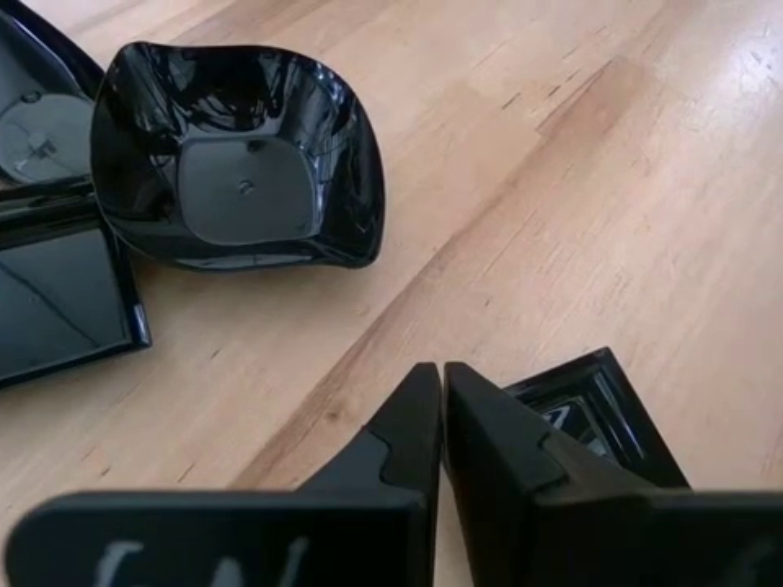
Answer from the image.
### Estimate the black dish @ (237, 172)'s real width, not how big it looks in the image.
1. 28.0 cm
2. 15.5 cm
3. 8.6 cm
3.

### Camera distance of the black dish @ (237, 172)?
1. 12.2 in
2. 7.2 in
2.

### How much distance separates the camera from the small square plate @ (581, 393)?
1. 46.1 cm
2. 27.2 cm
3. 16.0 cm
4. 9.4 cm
3.

